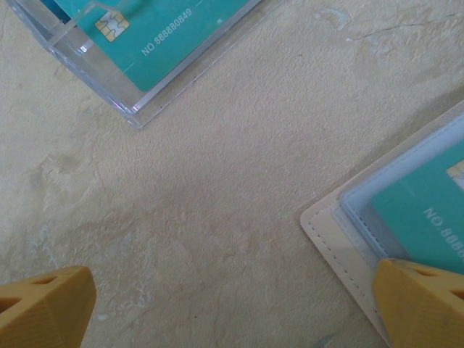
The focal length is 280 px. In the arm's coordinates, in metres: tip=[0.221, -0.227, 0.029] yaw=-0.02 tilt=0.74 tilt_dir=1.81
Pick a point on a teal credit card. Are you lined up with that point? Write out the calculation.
Teal credit card: at (147, 38)
Spot straight below the gripper: (240, 271)
Offset right in the picture ≈ -0.036 m
Offset up in the picture ≈ 0.094 m
Picture right, in the arm's axes = (cos(yaw), sin(yaw)) = (cos(-0.02), sin(-0.02)) = (1.000, -0.020)
Picture up, in the arm's axes = (-sin(yaw), cos(yaw)) = (0.020, 1.000)
Move = offset right × picture right + offset up × picture up = -0.036 × (1.000, -0.020) + 0.094 × (0.020, 1.000) = (-0.034, 0.095) m
Target = tip + move = (0.221, -0.227) + (-0.034, 0.095) = (0.187, -0.132) m
Length of the move = √((-0.034)² + 0.095²) = 0.101 m
Lined up (within 0.02 m)? 0.101 ≥ 0.02, so no
